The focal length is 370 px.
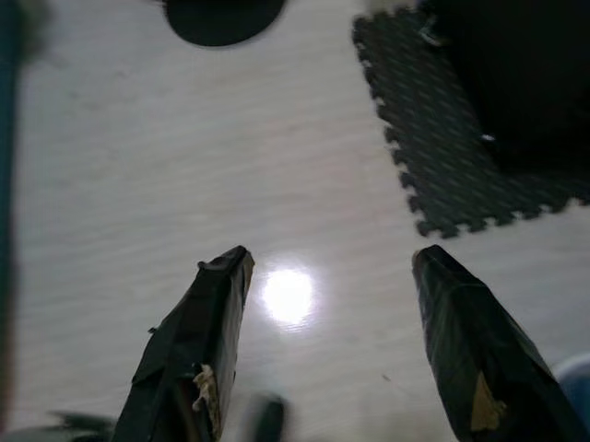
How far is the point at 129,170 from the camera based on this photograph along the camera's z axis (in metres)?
0.85

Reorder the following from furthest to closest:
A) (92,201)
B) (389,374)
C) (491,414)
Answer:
(92,201)
(389,374)
(491,414)

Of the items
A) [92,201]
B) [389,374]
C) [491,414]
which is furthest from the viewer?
[92,201]

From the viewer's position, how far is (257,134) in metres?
0.84

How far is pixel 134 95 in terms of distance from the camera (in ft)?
2.99

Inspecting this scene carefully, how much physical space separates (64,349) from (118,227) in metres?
0.27

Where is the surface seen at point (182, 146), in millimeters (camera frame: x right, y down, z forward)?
(-256, -158, 850)

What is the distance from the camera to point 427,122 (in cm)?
77.8

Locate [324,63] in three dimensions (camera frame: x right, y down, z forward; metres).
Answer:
(0.071, -0.361, 0.875)

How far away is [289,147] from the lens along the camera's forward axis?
0.82 meters

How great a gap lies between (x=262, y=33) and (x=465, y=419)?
98.9 centimetres

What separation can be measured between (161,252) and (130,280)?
88mm

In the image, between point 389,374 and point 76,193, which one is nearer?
point 389,374

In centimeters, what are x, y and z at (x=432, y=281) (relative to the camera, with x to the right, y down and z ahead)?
(3.4, 1.6, 9.1)

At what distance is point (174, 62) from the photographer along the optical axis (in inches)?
36.62

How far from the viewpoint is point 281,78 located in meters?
0.88

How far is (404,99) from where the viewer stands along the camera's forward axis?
2.640 ft

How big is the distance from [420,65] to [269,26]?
385mm

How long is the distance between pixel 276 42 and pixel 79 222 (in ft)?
2.05

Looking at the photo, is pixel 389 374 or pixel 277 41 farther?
pixel 277 41

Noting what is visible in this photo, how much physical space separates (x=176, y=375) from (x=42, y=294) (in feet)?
3.00

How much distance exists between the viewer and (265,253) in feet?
2.47

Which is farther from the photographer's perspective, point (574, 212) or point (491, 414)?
point (574, 212)
